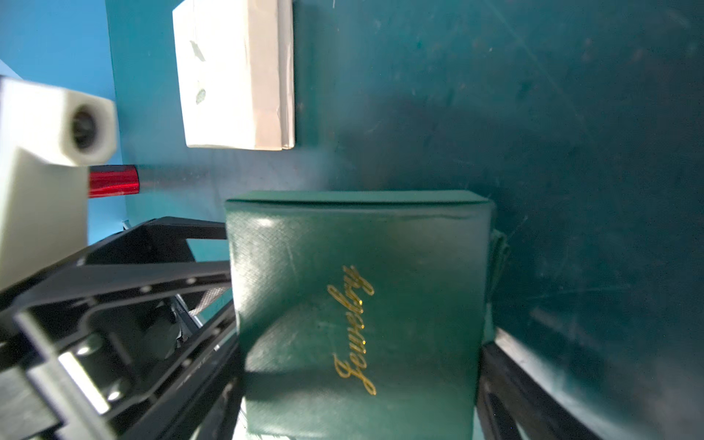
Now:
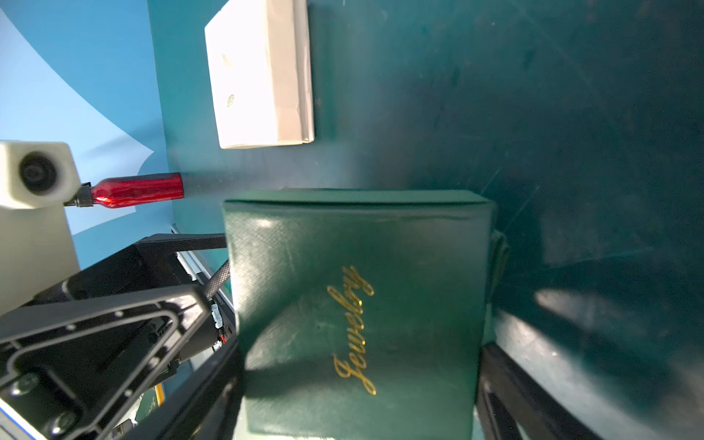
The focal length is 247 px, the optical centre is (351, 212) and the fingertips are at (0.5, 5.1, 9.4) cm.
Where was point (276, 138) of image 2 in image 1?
[253, 143]
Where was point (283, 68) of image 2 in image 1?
[264, 67]
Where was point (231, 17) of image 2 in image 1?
[206, 4]
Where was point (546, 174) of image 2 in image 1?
[534, 206]
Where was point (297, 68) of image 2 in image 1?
[279, 68]
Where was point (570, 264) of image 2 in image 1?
[553, 295]
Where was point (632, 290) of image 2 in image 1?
[610, 323]
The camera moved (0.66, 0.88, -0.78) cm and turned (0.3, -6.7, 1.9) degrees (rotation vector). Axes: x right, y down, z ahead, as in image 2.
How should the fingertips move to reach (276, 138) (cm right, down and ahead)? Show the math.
Match in image 1: (253, 143)
Lens distortion: small, but non-square pixels can throw off triangulation
Estimated depth ≈ 15.5 cm
Right of the camera ≈ -4.7 cm
Down from the camera ≈ -4.3 cm
From the fingertips = (right, down, depth) − fingertips = (-4.7, -4.3, 15.5) − (0.5, 5.1, 9.4) = (-5.2, -9.4, 6.1) cm
Between the fingers? no
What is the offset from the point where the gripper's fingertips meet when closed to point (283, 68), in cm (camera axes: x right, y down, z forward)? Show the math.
Match in image 1: (264, 67)
Lens distortion: small
Without the rotation = (264, 67) rotated by (-0.3, 6.7, -1.9) degrees = (291, 76)
Disparity in x = 291 − 283 = 8 px, too small to triangulate
Estimated depth ≈ 15.2 cm
Right of the camera ≈ -4.2 cm
Down from the camera ≈ -8.2 cm
From the fingertips = (right, down, depth) − fingertips = (-4.2, -8.2, 15.2) − (0.5, 5.1, 9.4) = (-4.7, -13.3, 5.8) cm
Between the fingers? no
